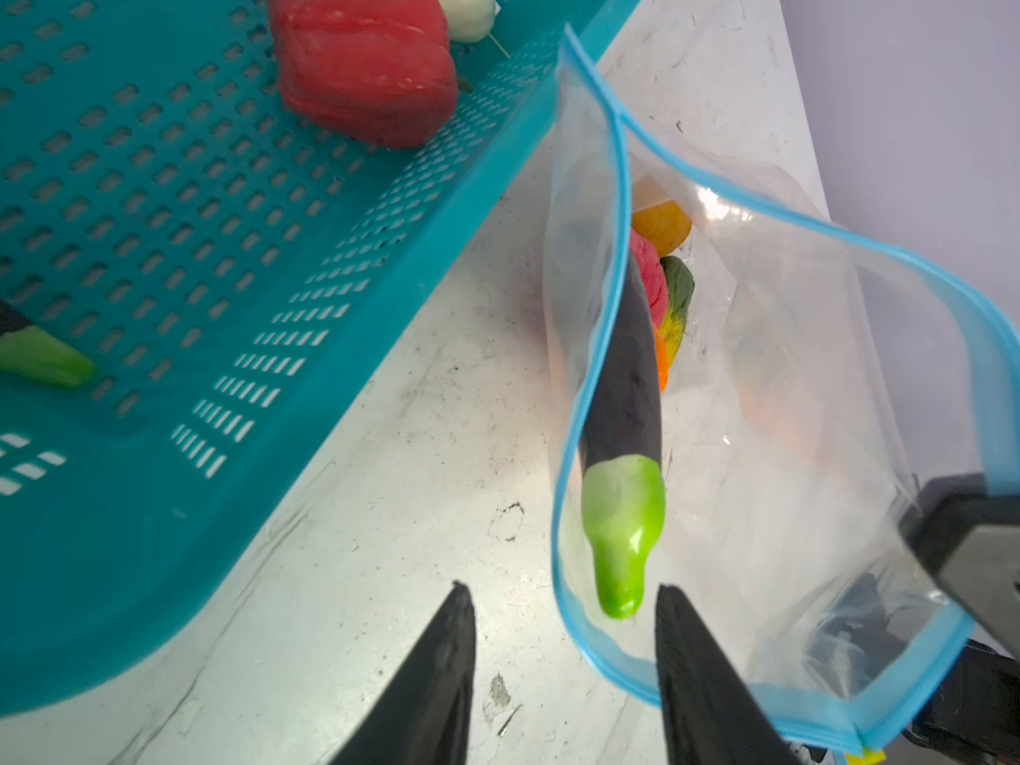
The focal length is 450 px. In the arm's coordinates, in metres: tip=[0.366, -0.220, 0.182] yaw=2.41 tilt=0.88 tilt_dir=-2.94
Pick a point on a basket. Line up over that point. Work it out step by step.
Basket: at (357, 377)
Where the gripper would land: (373, 525)
Error right in the picture ~ -0.033 m
Error up in the picture ~ 0.051 m
Picture right, in the arm's axes = (cos(yaw), sin(yaw)) = (cos(2.41), sin(2.41)) = (-0.744, 0.668)
Picture up, in the arm's axes = (-sin(yaw), cos(yaw)) = (-0.668, -0.744)
Move = error right * picture right + error up * picture up = -0.033 * (-0.744, 0.668) + 0.051 * (-0.668, -0.744) = (-0.010, -0.060) m
New position = tip + move = (0.366, -0.220) + (-0.010, -0.060) = (0.356, -0.280) m
Distance to move = sqrt((-0.010)**2 + (-0.060)**2) = 0.061 m
Lined up before the move (within 0.02 m)? 0.061 >= 0.02, so no
